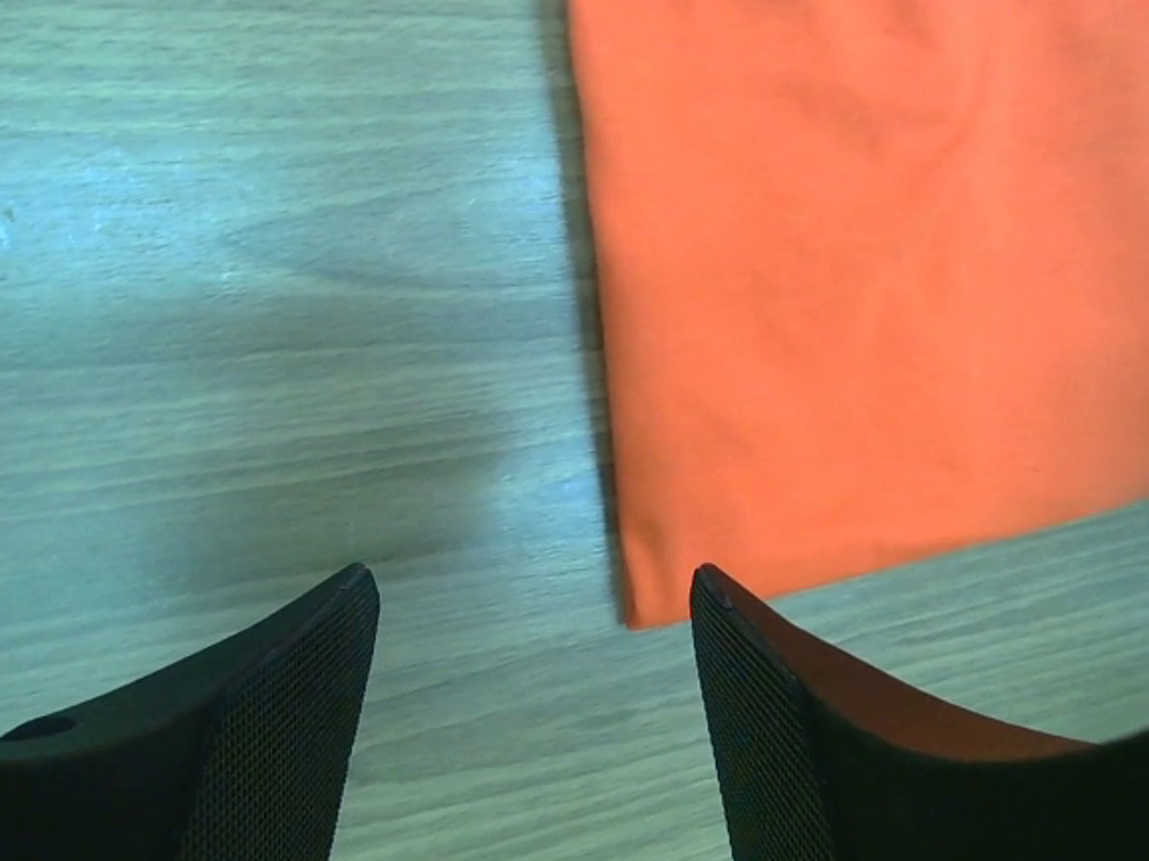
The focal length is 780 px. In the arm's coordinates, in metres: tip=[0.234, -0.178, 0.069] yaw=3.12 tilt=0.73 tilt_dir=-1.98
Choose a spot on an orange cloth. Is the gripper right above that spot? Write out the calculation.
Orange cloth: at (895, 223)
Spot straight below the gripper: (465, 515)
Gap right in the image ≈ 0.114 m
Gap up in the image ≈ 0.074 m
Image right, in the arm's axes = (cos(yaw), sin(yaw)) = (cos(3.12), sin(3.12)) = (-1.000, 0.022)
Image up, in the arm's axes = (-sin(yaw), cos(yaw)) = (-0.022, -1.000)
Move = gap right · image right + gap up · image up = 0.114 · (-1.000, 0.022) + 0.074 · (-0.022, -1.000) = (-0.116, -0.071) m
Target = tip + move = (0.234, -0.178) + (-0.116, -0.071) = (0.118, -0.249) m
Length of the move = √((-0.116)² + (-0.071)²) = 0.136 m
Lined up (within 0.02 m)? 0.136 ≥ 0.02, so no
